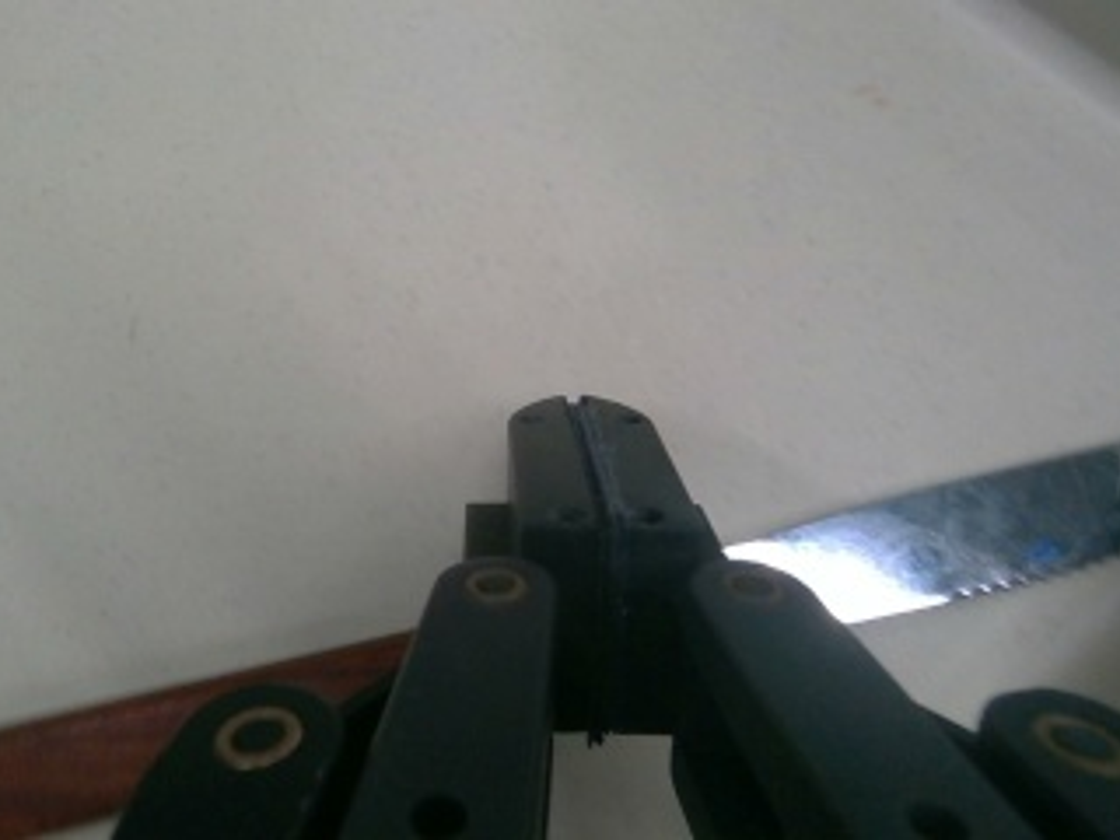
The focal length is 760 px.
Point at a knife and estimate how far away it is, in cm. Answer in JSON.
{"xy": [981, 533], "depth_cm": 10.6}
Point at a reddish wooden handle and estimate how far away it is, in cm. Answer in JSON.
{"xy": [36, 778], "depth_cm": 9.3}
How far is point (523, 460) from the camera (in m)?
0.086
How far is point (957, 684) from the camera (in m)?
0.102
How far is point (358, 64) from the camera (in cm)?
13.5
